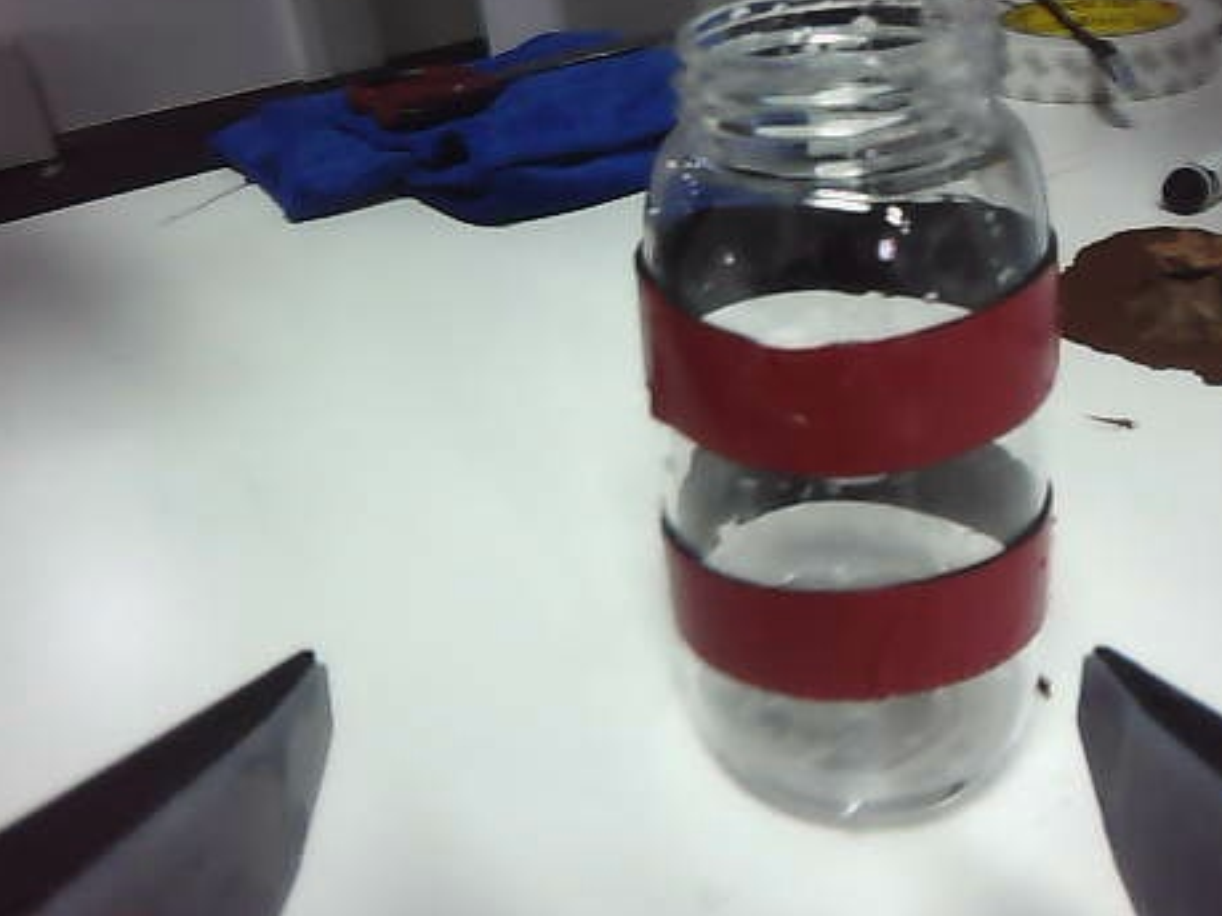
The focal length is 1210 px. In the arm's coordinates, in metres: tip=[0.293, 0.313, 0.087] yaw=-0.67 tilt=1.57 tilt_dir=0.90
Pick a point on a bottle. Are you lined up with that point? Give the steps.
Bottle: at (845, 264)
Where the gripper would land if lowered vertically: below the image
Error right in the image ≈ 0.028 m
Error up in the image ≈ 0.074 m
Image right, in the arm's axes = (cos(yaw), sin(yaw)) = (cos(-0.67), sin(-0.67)) = (0.784, -0.621)
Image up, in the arm's axes = (-sin(yaw), cos(yaw)) = (0.621, 0.784)
Move = error right × image right + error up × image up = 0.028 × (0.784, -0.621) + 0.074 × (0.621, 0.784) = (0.068, 0.041) m
Goal = tip + move = (0.293, 0.313) + (0.068, 0.041) = (0.361, 0.354) m
Length of the move = √(0.068² + 0.041²) = 0.079 m
Lined up (within 0.02 m)? 0.079 ≥ 0.02, so no
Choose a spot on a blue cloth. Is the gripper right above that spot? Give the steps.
Blue cloth: at (568, 139)
Where the gripper would land if lowered vertically: below the image
Error right in the image ≈ -0.050 m
Error up in the image ≈ 0.393 m
Image right, in the arm's axes = (cos(yaw), sin(yaw)) = (cos(-0.67), sin(-0.67)) = (0.784, -0.621)
Image up, in the arm's axes = (-sin(yaw), cos(yaw)) = (0.621, 0.784)
Move = error right × image right + error up × image up = -0.050 × (0.784, -0.621) + 0.393 × (0.621, 0.784) = (0.205, 0.339) m
Goal = tip + move = (0.293, 0.313) + (0.205, 0.339) = (0.498, 0.652) m
Length of the move = √(0.205² + 0.339²) = 0.396 m
Lined up (within 0.02 m)? 0.396 ≥ 0.02, so no
